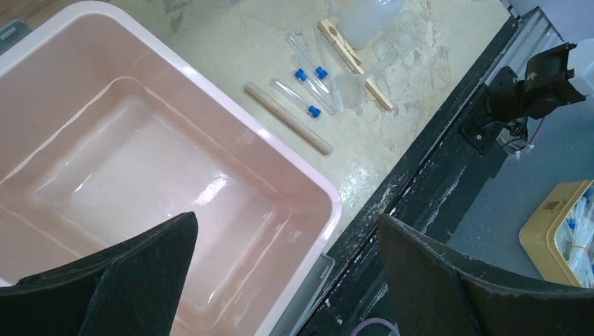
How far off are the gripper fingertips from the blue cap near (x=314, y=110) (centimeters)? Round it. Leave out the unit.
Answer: 32
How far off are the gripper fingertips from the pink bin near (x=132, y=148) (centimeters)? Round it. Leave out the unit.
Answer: 30
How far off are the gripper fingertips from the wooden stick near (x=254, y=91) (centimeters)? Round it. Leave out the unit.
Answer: 31
